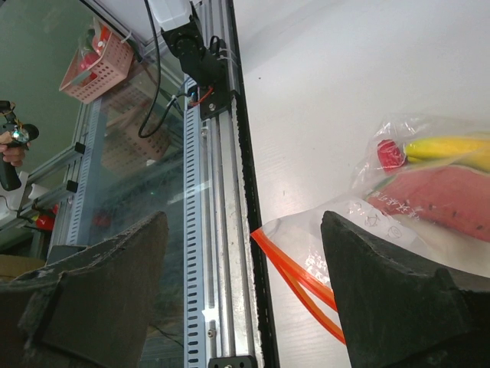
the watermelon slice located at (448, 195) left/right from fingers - 0.19 m to the right.
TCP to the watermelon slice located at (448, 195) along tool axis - 0.08 m.
